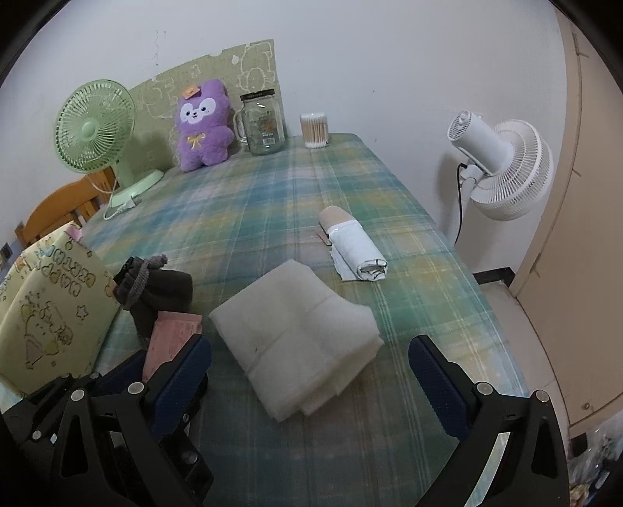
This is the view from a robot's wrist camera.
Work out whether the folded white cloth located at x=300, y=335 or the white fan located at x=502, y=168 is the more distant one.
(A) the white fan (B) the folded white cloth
A
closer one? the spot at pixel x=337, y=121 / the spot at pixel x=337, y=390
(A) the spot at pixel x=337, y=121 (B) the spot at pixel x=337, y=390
B
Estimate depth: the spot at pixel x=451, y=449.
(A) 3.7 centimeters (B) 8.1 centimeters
B
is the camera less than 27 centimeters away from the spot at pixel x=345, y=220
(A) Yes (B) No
A
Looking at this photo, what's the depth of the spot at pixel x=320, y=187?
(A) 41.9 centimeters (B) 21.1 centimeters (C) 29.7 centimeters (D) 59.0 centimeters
C
